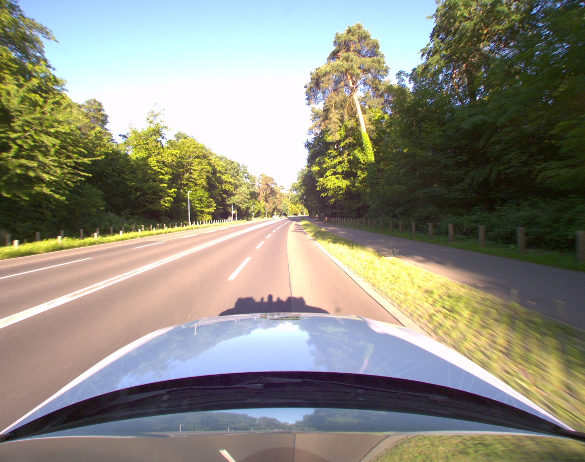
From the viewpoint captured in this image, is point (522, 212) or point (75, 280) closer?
point (75, 280)

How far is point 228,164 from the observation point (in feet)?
216

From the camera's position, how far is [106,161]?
97.4ft

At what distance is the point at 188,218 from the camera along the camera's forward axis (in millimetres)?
41629

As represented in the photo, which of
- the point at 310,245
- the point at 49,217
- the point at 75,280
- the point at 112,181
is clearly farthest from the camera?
the point at 112,181

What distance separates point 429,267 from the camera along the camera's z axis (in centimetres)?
711

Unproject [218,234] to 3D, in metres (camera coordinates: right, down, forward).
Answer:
(-5.93, 0.29, 20.08)

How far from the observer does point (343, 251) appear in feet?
34.4

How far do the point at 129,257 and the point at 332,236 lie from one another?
426 inches

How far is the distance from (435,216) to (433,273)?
30.2ft

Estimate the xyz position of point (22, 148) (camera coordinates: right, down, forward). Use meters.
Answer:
(-15.38, -4.60, 13.43)

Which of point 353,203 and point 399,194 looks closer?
point 399,194

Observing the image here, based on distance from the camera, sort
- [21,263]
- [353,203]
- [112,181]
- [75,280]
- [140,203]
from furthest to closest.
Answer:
[353,203], [140,203], [112,181], [21,263], [75,280]

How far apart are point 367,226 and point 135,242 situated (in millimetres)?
19578

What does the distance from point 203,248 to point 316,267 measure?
6511 mm

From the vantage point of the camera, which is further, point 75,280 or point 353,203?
point 353,203

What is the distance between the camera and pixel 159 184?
3127cm

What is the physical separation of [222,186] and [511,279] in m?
59.1

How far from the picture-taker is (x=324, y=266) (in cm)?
776

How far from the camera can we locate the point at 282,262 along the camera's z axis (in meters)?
8.32

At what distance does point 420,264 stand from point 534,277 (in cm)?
227

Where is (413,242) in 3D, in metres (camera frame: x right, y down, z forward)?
(5.61, 0.51, 12.43)

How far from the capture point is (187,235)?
19144 millimetres
